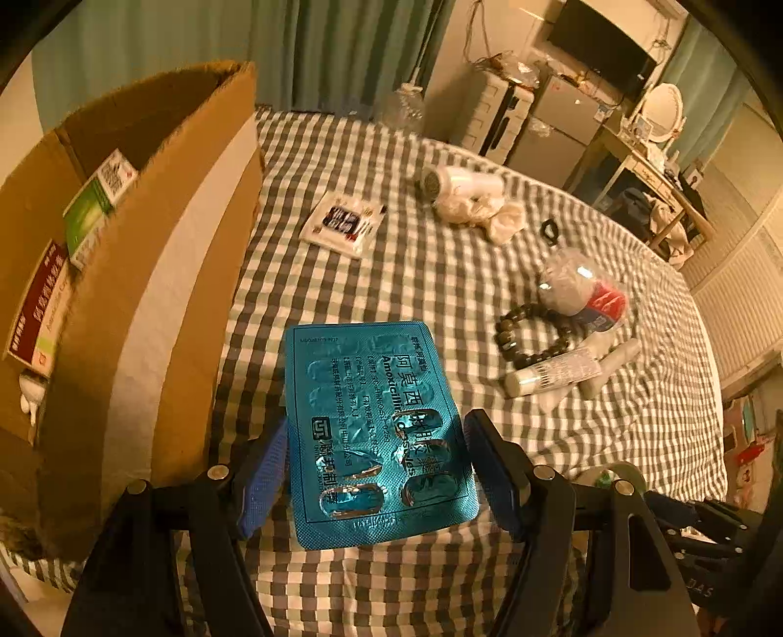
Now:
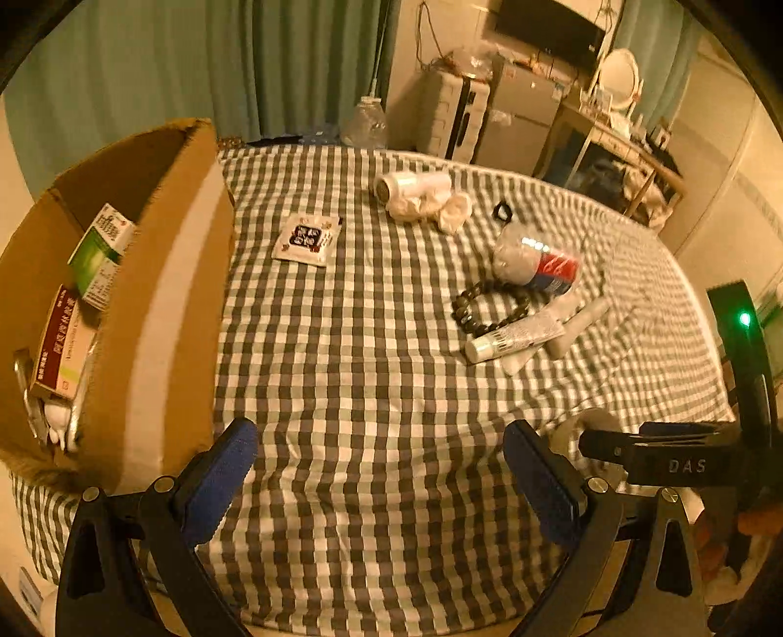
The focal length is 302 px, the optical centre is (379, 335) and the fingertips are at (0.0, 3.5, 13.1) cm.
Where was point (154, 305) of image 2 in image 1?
[153, 274]
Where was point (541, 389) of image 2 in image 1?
[570, 431]
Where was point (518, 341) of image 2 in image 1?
[560, 378]
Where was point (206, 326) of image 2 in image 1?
[215, 309]
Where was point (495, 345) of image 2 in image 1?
[539, 380]
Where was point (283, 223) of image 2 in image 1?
[317, 200]
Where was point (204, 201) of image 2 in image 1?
[233, 159]
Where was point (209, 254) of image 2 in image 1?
[228, 223]
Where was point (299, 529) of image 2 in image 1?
[303, 563]
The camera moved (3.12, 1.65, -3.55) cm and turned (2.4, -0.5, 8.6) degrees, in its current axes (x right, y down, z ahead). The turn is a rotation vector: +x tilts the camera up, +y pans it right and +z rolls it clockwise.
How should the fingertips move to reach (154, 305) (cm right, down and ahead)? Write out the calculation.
Same point in image 1: (153, 274)
Lens distortion: too large to triangulate
Depth ≈ 12.0 cm
Right of the camera ≈ -11.3 cm
Down from the camera ≈ -1.5 cm
Offset = (right, down, depth) - fingertips = (-11.3, -1.5, 12.0) - (0.0, 3.5, 13.1) = (-11.3, -5.0, -1.1) cm
If I closed now, would that point be between the fingertips? no
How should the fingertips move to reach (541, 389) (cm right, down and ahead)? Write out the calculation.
Same point in image 1: (570, 431)
Lens distortion: too large to triangulate
Depth ≈ 24.9 cm
Right of the camera ≈ 15.0 cm
Down from the camera ≈ 5.1 cm
Offset = (right, down, depth) - fingertips = (15.0, 5.1, 24.9) - (0.0, 3.5, 13.1) = (15.0, 1.6, 11.8) cm
If I closed now, would that point be between the fingertips? no
